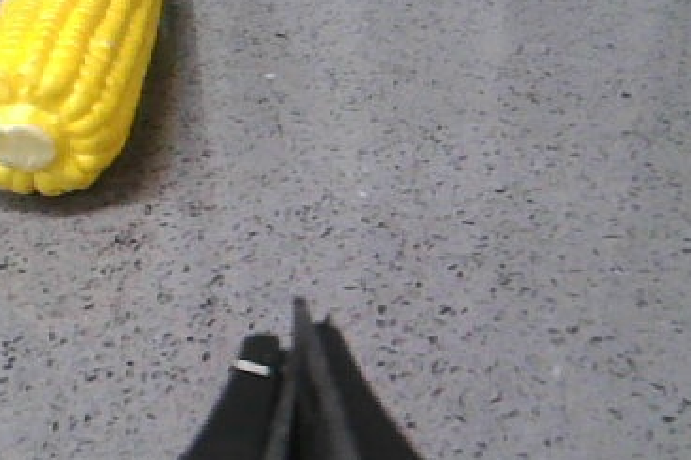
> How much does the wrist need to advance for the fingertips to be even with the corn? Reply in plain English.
Approximately 13.2 centimetres.
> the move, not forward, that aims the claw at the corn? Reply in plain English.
6.5 centimetres to the left and 0.1 centimetres up, roughly.
